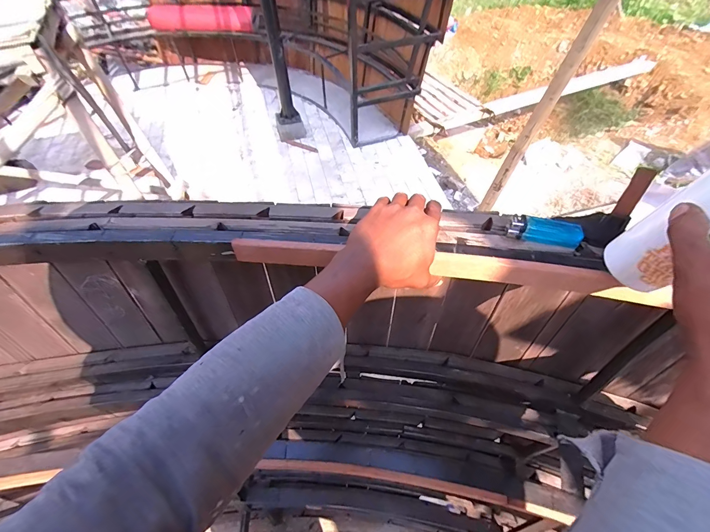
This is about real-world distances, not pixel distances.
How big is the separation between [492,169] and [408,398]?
2.389 m

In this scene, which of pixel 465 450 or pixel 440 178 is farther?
pixel 440 178

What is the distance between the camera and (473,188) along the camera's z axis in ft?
7.819

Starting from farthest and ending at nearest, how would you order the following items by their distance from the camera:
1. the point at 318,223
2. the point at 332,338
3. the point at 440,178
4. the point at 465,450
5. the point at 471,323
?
the point at 440,178, the point at 465,450, the point at 471,323, the point at 318,223, the point at 332,338

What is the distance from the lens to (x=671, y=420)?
23.3 cm

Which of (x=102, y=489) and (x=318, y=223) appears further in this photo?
(x=318, y=223)

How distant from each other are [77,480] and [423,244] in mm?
325

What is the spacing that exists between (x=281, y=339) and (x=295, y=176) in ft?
6.598

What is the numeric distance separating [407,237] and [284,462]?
0.426 metres

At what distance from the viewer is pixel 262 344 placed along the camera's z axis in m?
0.263

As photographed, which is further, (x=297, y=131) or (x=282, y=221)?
(x=297, y=131)

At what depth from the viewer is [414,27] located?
238.5cm

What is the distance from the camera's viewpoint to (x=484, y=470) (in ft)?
2.434

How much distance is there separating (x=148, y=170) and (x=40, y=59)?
1.082 m

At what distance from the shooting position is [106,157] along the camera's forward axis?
1.321 m

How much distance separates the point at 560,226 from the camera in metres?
0.391

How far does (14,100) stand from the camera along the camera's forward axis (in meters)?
1.370

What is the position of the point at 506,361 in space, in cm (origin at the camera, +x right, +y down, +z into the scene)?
(27.0, 17.1, 59.3)

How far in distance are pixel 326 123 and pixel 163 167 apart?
1.234 meters

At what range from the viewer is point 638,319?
46.3cm

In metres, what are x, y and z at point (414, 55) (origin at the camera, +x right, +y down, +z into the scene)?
(0.377, -1.338, 2.104)

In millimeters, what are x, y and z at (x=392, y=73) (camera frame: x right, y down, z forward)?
(284, -1471, 2539)

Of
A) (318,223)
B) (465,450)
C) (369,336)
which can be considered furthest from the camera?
(465,450)
